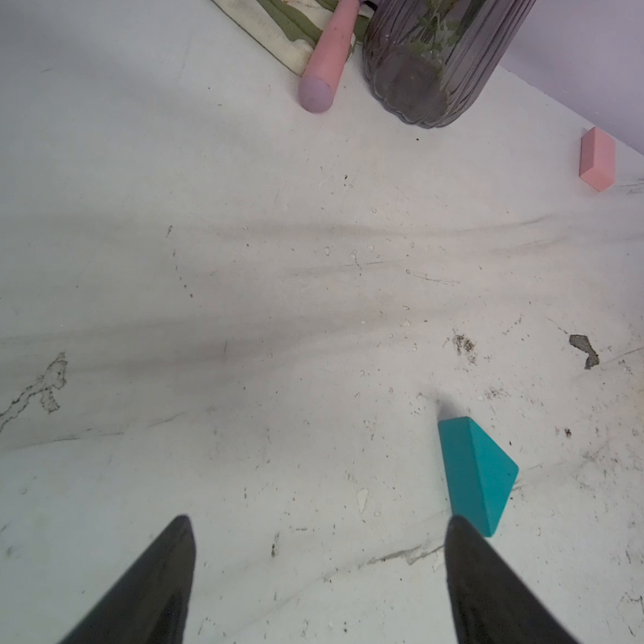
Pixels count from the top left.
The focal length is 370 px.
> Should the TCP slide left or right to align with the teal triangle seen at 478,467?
Right
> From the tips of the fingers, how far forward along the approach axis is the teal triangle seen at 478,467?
Approx. 87 mm
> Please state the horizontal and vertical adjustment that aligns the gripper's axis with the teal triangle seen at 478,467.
Right by 86 mm; down by 68 mm
